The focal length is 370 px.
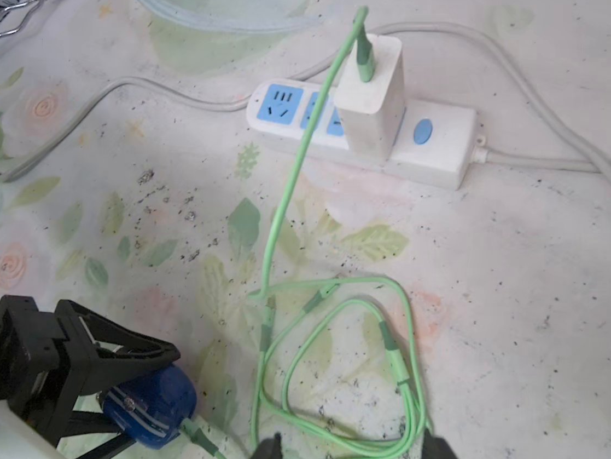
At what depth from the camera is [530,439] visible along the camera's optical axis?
21.2 cm

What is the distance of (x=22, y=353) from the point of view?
0.217 m

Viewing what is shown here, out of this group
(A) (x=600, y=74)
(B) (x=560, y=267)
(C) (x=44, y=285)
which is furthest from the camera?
(C) (x=44, y=285)

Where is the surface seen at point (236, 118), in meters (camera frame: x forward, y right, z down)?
(0.371, -0.065, -0.099)

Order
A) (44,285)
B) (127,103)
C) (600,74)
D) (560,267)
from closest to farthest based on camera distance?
1. (560,267)
2. (600,74)
3. (44,285)
4. (127,103)

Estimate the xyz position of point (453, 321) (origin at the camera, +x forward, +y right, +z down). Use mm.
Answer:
(248, 106, 62)

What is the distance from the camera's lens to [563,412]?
21.0 cm

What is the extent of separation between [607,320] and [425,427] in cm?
13.8

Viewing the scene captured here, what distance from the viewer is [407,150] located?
0.270 m

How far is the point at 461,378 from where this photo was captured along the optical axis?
0.773 feet

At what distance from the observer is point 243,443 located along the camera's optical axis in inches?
10.69

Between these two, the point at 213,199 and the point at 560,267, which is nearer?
the point at 560,267

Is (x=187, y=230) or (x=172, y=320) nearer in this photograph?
(x=172, y=320)

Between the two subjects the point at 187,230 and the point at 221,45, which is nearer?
the point at 187,230

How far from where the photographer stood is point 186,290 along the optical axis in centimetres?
32.7

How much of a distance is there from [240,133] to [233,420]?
233mm

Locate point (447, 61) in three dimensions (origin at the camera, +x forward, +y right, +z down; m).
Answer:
(0.316, 0.127, -0.138)

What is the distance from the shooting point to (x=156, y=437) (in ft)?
0.869

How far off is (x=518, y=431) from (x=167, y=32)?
0.489 metres

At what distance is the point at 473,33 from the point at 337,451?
1.083ft

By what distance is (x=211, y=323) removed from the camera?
31.0 centimetres

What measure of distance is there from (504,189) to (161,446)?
304 millimetres

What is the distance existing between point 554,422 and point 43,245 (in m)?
0.463
